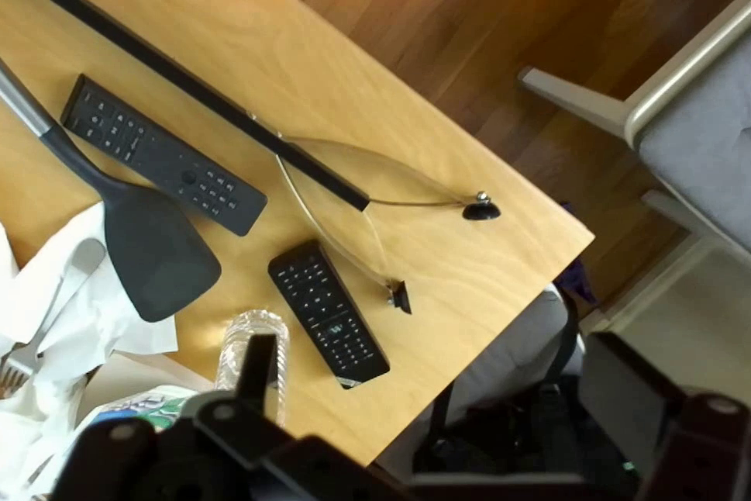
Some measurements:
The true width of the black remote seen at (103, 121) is 44mm.
